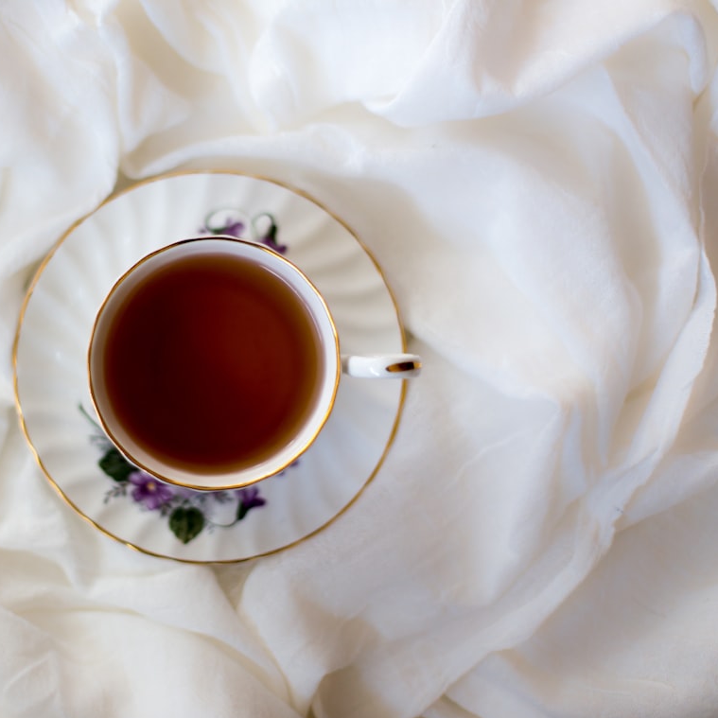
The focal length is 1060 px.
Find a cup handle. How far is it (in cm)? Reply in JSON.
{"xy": [381, 366], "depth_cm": 32.6}
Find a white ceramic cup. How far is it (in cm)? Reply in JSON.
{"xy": [326, 365], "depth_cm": 35.8}
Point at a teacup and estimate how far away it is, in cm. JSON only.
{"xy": [219, 361], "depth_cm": 37.3}
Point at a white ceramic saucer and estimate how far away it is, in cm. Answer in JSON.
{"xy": [68, 369], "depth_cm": 38.1}
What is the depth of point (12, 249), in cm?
37.7
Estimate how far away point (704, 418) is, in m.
0.383
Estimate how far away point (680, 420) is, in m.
0.371
